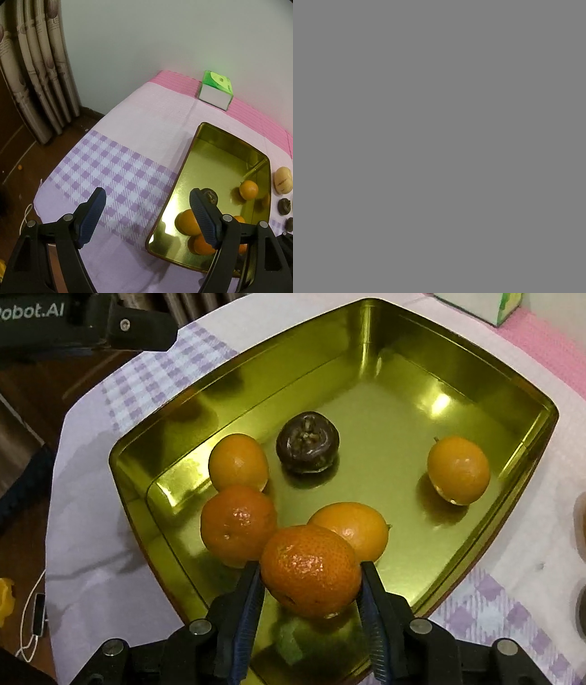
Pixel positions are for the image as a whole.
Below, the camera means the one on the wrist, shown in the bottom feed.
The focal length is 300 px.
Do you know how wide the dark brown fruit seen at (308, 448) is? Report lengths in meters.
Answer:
0.036 meters
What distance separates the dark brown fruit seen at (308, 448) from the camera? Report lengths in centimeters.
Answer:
Around 16.3 centimeters.
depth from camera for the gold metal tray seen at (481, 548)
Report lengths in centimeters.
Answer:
10.0 centimeters or so.
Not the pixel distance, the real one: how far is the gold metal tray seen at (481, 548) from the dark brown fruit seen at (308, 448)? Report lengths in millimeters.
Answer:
Roughly 102 millimeters.
